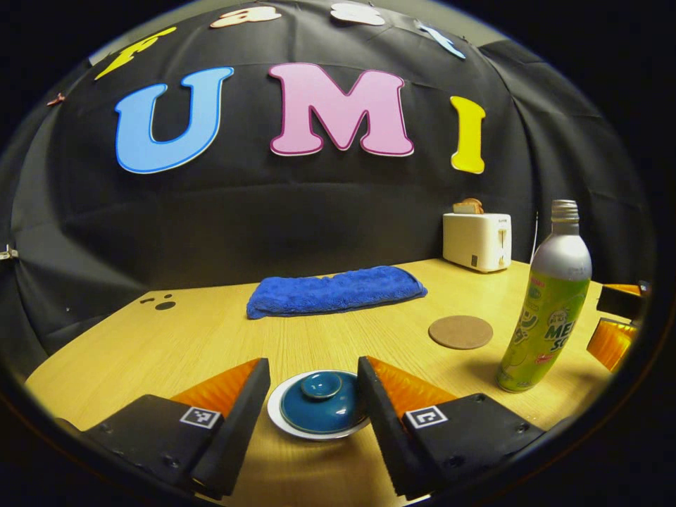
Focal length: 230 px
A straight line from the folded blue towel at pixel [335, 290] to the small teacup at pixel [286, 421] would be 334 mm long.
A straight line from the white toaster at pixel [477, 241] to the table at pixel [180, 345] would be 679 mm long.
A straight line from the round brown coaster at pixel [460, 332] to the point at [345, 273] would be 341 mm long.
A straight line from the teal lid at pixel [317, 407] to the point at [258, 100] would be 606 mm long.
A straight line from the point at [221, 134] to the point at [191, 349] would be 496 mm long.
